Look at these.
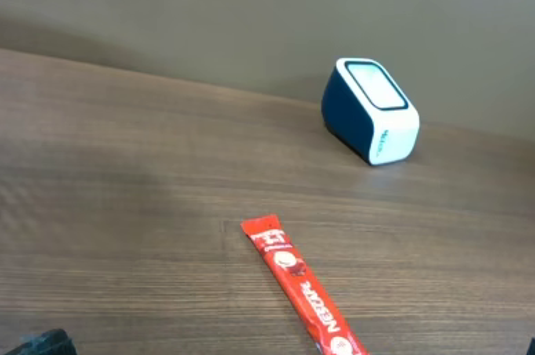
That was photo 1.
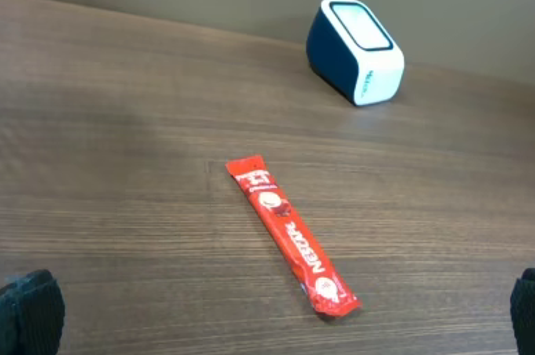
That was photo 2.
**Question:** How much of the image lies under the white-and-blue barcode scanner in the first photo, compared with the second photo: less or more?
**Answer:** Less

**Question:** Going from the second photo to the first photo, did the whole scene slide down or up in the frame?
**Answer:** Down

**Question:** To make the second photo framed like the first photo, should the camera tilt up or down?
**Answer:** Up

